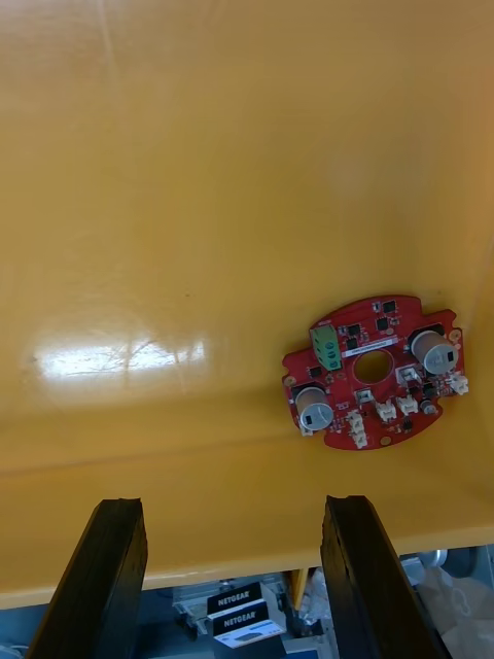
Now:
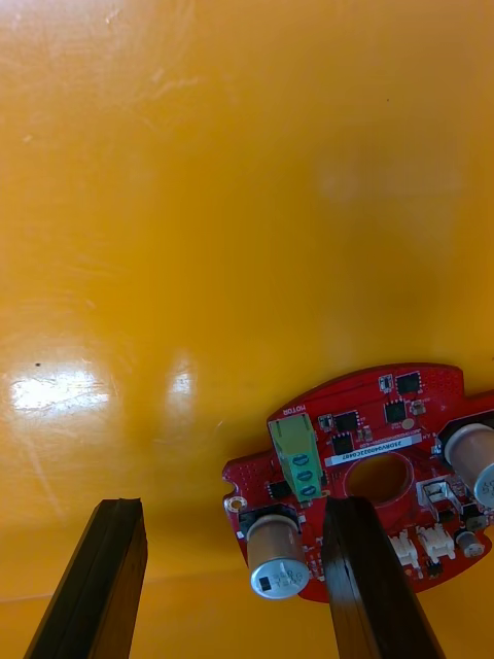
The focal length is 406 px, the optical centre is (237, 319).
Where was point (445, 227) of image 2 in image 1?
[406, 218]
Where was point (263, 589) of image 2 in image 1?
[308, 423]
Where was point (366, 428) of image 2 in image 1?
[365, 334]
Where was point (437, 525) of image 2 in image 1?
[408, 395]
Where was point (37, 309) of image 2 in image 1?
[192, 265]
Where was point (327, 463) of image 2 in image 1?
[343, 355]
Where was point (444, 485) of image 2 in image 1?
[412, 370]
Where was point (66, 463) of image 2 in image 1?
[192, 357]
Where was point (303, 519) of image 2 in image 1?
[328, 391]
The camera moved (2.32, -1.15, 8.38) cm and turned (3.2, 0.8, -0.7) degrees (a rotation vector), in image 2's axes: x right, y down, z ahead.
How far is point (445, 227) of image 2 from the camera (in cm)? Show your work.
Match in image 1: (406, 218)
Lens distortion: small
Corrected for the turn = (406, 218) rotated by (-3.2, -0.8, 0.7) degrees = (398, 244)
Disparity in x = 398 - 445 = -47 px
Pixels from centre = 398 - 237 = 161 px
Depth = (focal length × move right - pixels from centre × move ahead) / disparity = (406 × 2.32 - 161 × 8.38) / (-47) = (941.92 - 1349.18) / (-47) = -407.26 / (-47) = 8.7 cm
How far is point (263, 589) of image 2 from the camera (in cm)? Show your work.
Match in image 1: (308, 423)
Lens distortion: small
Corrected for the turn = (308, 423) rotated by (-3.2, -0.8, 0.7) degrees = (302, 448)
Disparity in y = 448 - 589 = -141 px
Pixels from centre = 448 - 319 = 129 px
Depth = (focal length × move down - pixels from centre × move ahead) / disparity = (406 × (-1.15) - 129 × 8.38) / (-141) = (-466.9 - 1081.02) / (-141) = -1547.92 / (-141) = 11.0 cm
